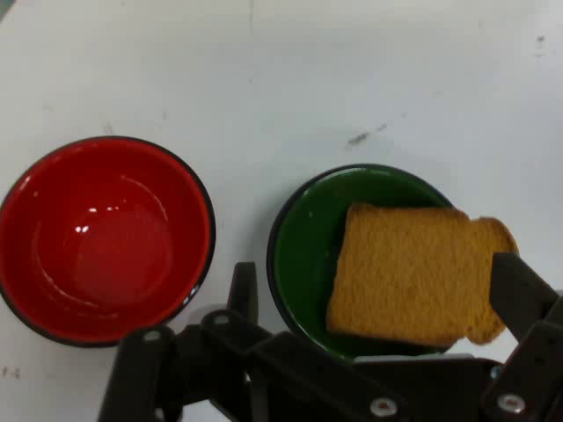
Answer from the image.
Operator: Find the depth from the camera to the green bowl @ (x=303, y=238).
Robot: approximately 16.2 inches
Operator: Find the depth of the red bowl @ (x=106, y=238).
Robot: approximately 16.9 inches
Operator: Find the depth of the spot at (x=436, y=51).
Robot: approximately 20.3 inches
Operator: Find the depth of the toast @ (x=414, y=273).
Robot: approximately 14.9 inches
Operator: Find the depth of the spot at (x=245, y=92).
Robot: approximately 19.3 inches
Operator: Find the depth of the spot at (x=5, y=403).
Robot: approximately 15.6 inches
